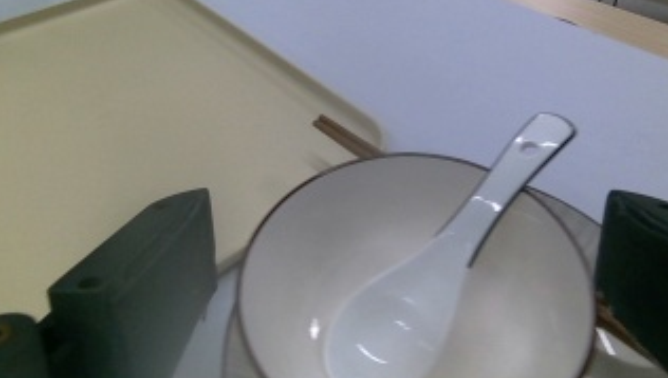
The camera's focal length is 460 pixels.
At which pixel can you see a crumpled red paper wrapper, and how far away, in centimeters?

The camera can't see the crumpled red paper wrapper from here.

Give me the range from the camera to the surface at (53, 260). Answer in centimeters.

25.7 centimetres

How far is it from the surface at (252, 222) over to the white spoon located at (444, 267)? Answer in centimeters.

12.5 centimetres

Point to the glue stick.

This photo doesn't show any glue stick.

